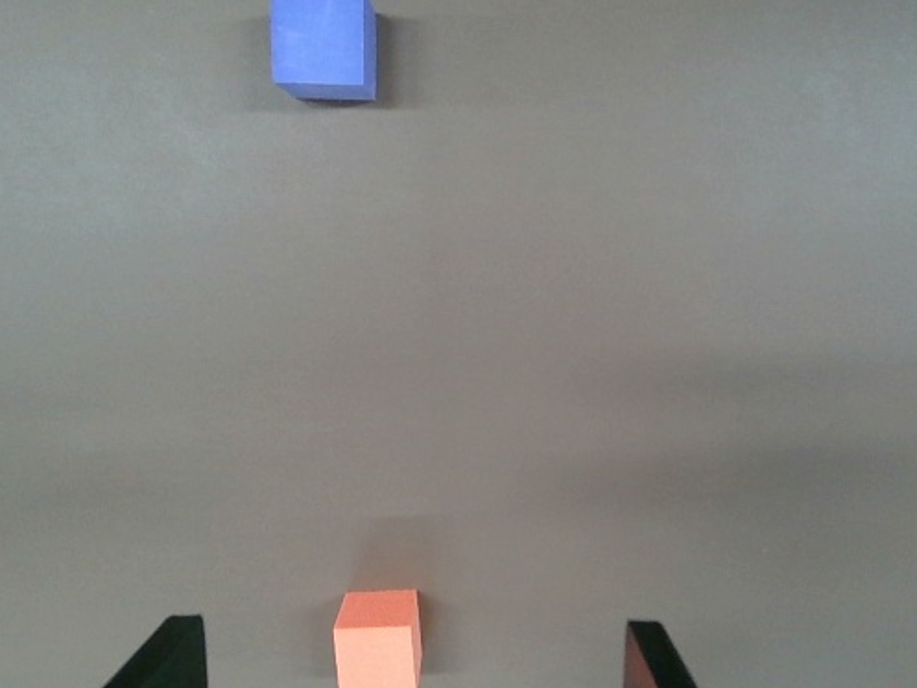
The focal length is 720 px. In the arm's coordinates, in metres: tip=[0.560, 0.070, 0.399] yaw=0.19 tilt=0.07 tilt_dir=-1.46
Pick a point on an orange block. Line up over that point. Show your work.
Orange block: at (377, 629)
Going straight down, the gripper lands at: (452, 358)
Gap right in the picture: about -0.061 m
Gap up in the picture: about -0.200 m
Picture right, in the arm's axes = (cos(yaw), sin(yaw)) = (cos(0.19), sin(0.19)) = (0.982, 0.189)
Picture up, in the arm's axes = (-sin(yaw), cos(yaw)) = (-0.189, 0.982)
Move = gap right * picture right + gap up * picture up = -0.061 * (0.982, 0.189) + (-0.200) * (-0.189, 0.982) = (-0.022, -0.208) m
Goal = tip + move = (0.560, 0.070) + (-0.022, -0.208) = (0.538, -0.138) m
Distance to move = sqrt((-0.022)^2 + (-0.208)^2) = 0.209 m
Already lined up (within 0.02 m)? 0.209 >= 0.02, so no
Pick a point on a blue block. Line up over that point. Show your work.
Blue block: at (323, 23)
Going straight down, the gripper lands at: (452, 358)
Gap right in the picture: about -0.075 m
Gap up in the picture: about 0.227 m
Picture right, in the arm's axes = (cos(yaw), sin(yaw)) = (cos(0.19), sin(0.19)) = (0.982, 0.189)
Picture up, in the arm's axes = (-sin(yaw), cos(yaw)) = (-0.189, 0.982)
Move = gap right * picture right + gap up * picture up = -0.075 * (0.982, 0.189) + 0.227 * (-0.189, 0.982) = (-0.117, 0.209) m
Goal = tip + move = (0.560, 0.070) + (-0.117, 0.209) = (0.443, 0.279) m
Distance to move = sqrt((-0.117)^2 + 0.209^2) = 0.240 m
Already lined up (within 0.02 m)? 0.240 >= 0.02, so no
